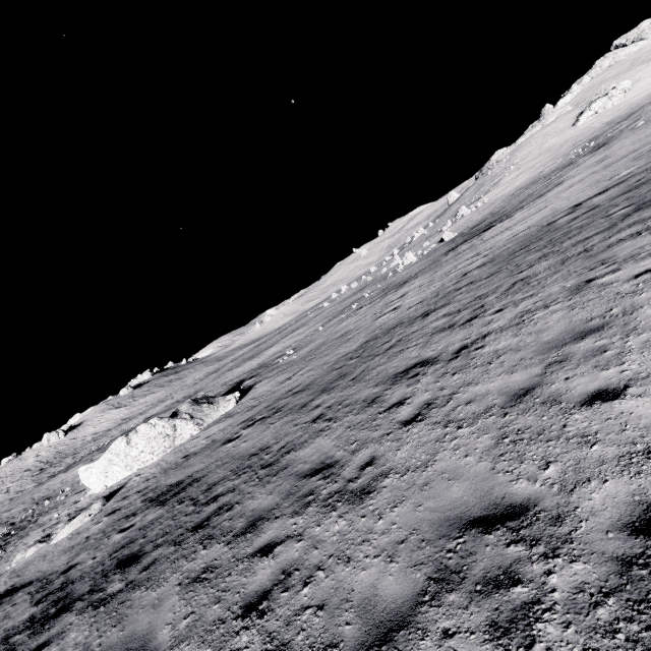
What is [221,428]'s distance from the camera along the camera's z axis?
57.3 ft

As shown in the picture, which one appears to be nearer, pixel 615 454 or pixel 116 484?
pixel 615 454

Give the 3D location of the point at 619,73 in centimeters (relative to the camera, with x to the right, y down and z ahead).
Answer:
(6536, -5588, 7225)

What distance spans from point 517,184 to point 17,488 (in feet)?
284

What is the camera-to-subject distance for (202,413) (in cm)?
2109

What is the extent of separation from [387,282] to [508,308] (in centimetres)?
2888

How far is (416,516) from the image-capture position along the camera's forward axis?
4500mm

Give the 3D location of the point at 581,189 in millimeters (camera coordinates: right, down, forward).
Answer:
(15350, -8148, 19531)

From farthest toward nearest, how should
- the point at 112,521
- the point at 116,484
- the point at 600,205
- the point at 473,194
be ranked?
the point at 473,194 → the point at 116,484 → the point at 600,205 → the point at 112,521

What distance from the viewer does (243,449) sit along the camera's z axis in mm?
11922

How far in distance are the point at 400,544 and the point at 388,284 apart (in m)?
32.0

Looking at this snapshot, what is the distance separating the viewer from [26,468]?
57.8 m

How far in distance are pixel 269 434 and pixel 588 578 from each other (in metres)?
10.0

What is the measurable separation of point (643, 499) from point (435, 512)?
2171 mm

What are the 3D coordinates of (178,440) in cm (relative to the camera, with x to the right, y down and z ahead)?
(-878, 690, 1945)

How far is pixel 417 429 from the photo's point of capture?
6.45 m

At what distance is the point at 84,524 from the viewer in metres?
14.2

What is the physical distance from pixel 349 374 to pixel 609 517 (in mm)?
9561

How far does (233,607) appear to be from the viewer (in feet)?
15.8

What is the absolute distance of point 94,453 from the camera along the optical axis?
43000 mm

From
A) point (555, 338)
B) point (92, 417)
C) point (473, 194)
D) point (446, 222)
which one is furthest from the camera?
point (92, 417)

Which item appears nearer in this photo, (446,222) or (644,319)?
(644,319)

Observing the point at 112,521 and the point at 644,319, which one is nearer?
the point at 644,319
